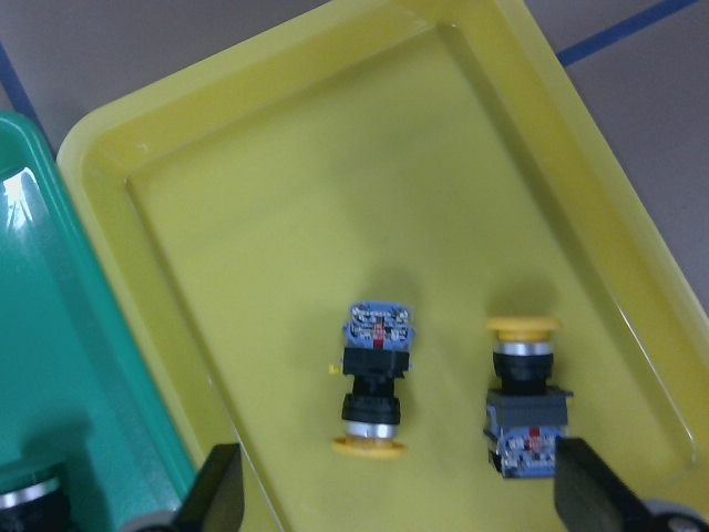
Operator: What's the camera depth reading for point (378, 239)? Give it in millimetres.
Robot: Somewhere near 287 mm.
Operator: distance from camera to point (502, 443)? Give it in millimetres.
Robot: Point (502, 443) sits about 244 mm away.
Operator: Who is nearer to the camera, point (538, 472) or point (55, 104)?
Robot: That would be point (538, 472).
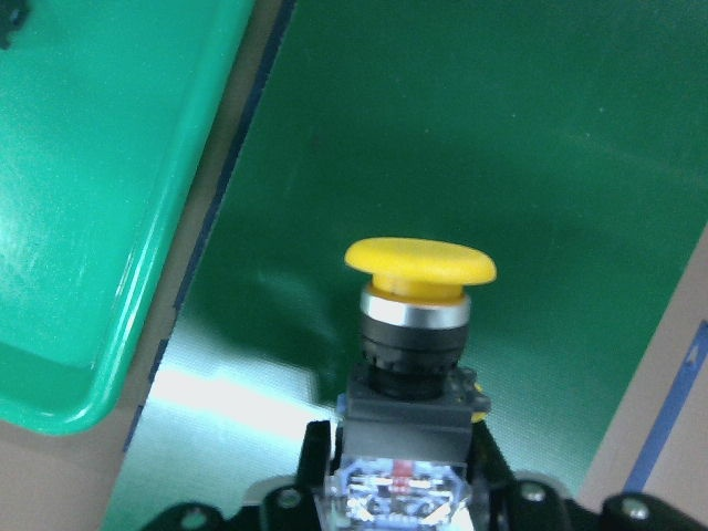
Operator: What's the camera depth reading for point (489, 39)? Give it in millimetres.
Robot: Somewhere near 160 mm.
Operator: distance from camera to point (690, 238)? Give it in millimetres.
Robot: Point (690, 238) sits about 167 mm away.
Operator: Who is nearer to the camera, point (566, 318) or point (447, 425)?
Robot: That would be point (447, 425).
